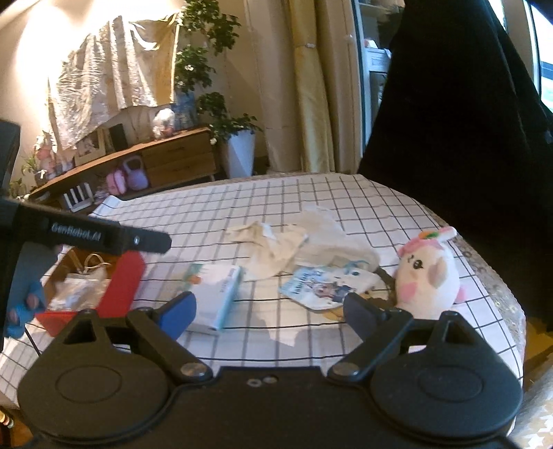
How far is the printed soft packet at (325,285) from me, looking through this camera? 30.0 centimetres
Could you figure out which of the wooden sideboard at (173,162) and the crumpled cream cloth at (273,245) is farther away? The wooden sideboard
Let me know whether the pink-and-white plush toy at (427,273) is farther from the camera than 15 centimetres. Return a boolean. True
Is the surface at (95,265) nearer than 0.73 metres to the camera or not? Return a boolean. True
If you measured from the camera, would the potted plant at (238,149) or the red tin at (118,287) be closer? The red tin
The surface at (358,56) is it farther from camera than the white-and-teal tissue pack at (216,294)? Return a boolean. True
